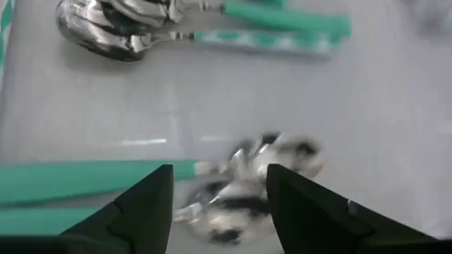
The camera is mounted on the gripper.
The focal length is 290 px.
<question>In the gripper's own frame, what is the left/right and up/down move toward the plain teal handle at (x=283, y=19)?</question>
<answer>Right 0.059 m, up 0.052 m</answer>
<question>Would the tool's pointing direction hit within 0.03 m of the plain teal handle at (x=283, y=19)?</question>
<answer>No</answer>
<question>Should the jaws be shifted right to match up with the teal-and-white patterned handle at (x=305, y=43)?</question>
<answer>Yes</answer>
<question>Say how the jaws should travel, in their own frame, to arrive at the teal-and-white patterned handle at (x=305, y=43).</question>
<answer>Right 0.077 m, up 0.035 m, forward 0.135 m</answer>
